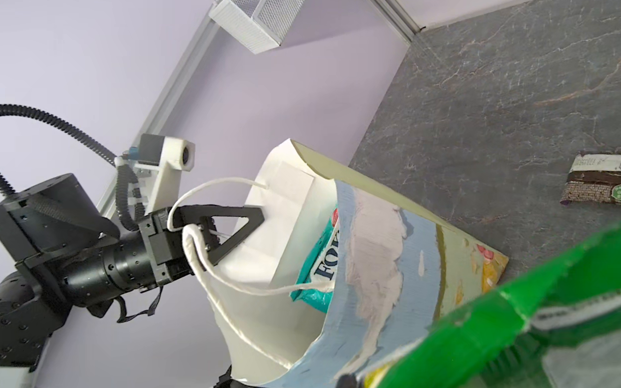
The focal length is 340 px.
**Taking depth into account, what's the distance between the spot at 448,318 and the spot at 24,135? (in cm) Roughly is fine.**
Close to 75 cm.

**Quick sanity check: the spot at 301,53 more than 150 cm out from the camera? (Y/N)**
N

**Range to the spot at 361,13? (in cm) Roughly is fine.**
I'd estimate 79 cm.

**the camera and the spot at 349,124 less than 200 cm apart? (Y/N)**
Y

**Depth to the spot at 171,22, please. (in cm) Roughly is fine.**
67 cm or so.

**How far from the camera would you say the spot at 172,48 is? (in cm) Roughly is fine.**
The depth is 67 cm.

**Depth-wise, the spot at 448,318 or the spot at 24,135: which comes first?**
The spot at 448,318 is nearer.

